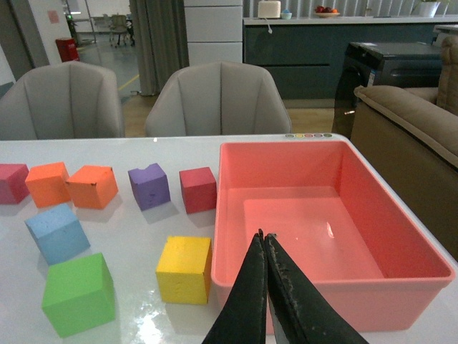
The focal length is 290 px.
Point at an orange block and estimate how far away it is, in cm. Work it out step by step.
Position in the image: (93, 186)
Edge pixels: (92, 165), (92, 208)
Apparent size = 208 - 165 = 43 px
Real size: about 8.3 cm
Depth = focal length * real size / apparent size = 290 * 8.3 / 43 = 56.0 cm
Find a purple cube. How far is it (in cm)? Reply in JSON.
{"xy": [148, 182], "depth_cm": 51.9}
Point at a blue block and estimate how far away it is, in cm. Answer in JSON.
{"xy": [56, 231], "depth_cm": 40.8}
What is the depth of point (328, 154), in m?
0.552
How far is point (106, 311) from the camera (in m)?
0.345
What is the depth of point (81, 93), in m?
0.972
